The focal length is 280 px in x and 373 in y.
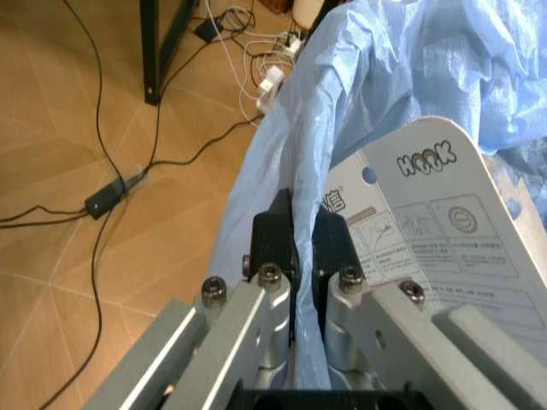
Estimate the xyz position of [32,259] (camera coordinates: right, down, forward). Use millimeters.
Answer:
(-696, 110, 794)

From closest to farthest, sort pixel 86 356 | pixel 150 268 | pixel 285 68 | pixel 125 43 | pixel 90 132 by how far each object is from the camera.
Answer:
pixel 86 356 → pixel 150 268 → pixel 90 132 → pixel 125 43 → pixel 285 68

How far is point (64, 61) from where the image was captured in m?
1.145

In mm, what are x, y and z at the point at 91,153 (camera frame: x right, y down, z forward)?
(-661, -150, 997)

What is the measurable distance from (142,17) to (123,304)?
2.349 ft

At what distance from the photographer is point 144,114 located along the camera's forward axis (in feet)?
3.756

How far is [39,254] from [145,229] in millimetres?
290

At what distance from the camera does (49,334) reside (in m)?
0.728

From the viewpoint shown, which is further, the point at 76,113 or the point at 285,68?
the point at 285,68

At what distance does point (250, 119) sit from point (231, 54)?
382 mm

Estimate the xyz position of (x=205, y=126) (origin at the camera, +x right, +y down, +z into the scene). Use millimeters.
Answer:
(-295, -268, 1213)

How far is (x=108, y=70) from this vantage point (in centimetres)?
119.5

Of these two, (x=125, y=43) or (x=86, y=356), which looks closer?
(x=86, y=356)

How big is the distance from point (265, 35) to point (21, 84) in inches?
47.18

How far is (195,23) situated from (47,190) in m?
1.010

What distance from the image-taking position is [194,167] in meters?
1.099

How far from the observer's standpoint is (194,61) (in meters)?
1.388

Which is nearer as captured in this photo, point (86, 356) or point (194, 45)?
point (86, 356)

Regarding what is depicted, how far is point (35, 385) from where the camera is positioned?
26.64 inches

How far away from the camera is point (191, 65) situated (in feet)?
4.490

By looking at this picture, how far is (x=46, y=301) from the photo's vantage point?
758mm

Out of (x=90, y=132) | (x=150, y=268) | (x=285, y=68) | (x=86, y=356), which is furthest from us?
(x=285, y=68)

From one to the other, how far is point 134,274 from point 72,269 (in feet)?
0.563
